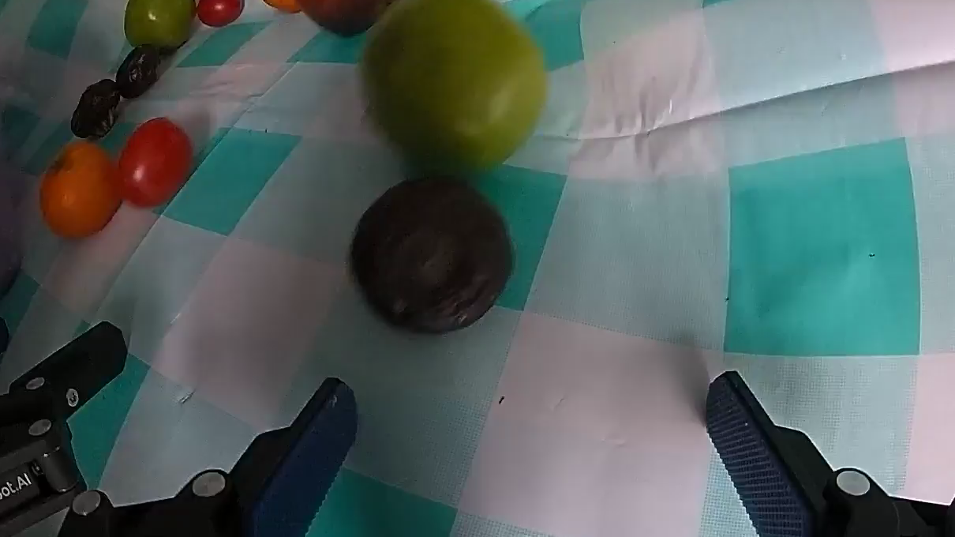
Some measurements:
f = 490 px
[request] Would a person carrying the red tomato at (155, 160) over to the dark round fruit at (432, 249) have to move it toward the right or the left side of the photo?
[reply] right
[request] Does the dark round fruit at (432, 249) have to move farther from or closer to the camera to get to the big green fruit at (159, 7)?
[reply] farther
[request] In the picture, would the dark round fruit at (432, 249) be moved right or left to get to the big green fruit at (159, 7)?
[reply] left
